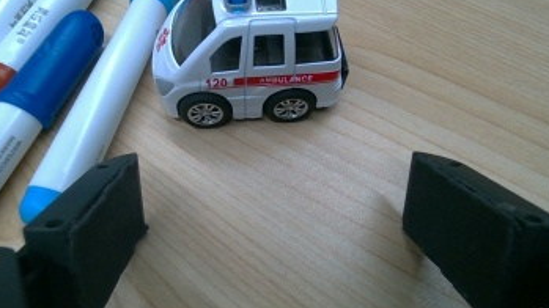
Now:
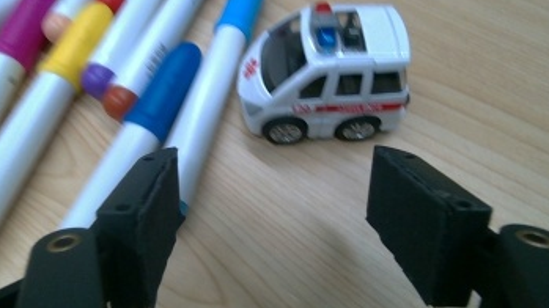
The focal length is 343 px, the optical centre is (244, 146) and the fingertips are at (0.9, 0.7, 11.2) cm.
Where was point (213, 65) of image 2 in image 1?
[123, 38]
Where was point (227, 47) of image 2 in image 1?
[141, 18]
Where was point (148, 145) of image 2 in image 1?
[25, 128]
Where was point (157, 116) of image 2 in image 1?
[37, 94]
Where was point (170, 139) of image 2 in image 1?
[63, 122]
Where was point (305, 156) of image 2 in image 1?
[233, 140]
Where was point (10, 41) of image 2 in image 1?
out of view
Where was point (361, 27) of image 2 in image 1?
out of view
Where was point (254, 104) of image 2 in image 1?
[163, 79]
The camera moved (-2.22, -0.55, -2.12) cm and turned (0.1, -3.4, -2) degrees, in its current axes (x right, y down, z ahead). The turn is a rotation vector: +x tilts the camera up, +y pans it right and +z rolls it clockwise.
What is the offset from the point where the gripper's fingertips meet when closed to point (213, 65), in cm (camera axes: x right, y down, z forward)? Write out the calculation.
In image 1: (123, 38)
Lens distortion: small
With the camera's turn undone = (123, 38) rotated by (-0.1, 3.4, 2) degrees = (149, 37)
Parallax in x = 149 - 213 = -64 px
Pixels from centre = 149 - 244 = -95 px
Depth = (focal length * move right - pixels from centre * move ahead) / parallax = (343 * (-2.22) - (-95) * (-2.12)) / (-64) = (-761.46 - 201.4) / (-64) = -962.86 / (-64) = 15.0 cm
Right of the camera = (x - centre x) * depth / focal length = (213 - 244) * 15.0 / 343 = -1.4 cm
Down from the camera = (y - centre y) * depth / focal length = (65 - 146) * 15.0 / 343 = -3.5 cm
From the fingertips = (right, down, depth) - fingertips = (-1.4, -3.5, 15.0) - (0.9, 0.7, 11.2) = (-2.3, -4.2, 3.8) cm
Would the fingertips close on that exact spot? no
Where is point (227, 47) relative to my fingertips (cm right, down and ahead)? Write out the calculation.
In image 1: (141, 18)
Lens distortion: small
With the camera's turn undone = (141, 18) rotated by (-0.1, 3.4, 2) degrees = (167, 18)
Parallax in x = 167 - 227 = -60 px
Pixels from centre = 167 - 244 = -77 px
Depth = (focal length * move right - pixels from centre * move ahead) / parallax = (343 * (-2.22) - (-77) * (-2.12)) / (-60) = (-761.46 - 163.24) / (-60) = -924.7 / (-60) = 15.4 cm
Right of the camera = (x - centre x) * depth / focal length = (227 - 244) * 15.4 / 343 = -0.8 cm
Down from the camera = (y - centre y) * depth / focal length = (47 - 146) * 15.4 / 343 = -4.4 cm
From the fingertips = (right, down, depth) - fingertips = (-0.8, -4.4, 15.4) - (0.9, 0.7, 11.2) = (-1.7, -5.1, 4.2) cm
Would the fingertips close on that exact spot? no
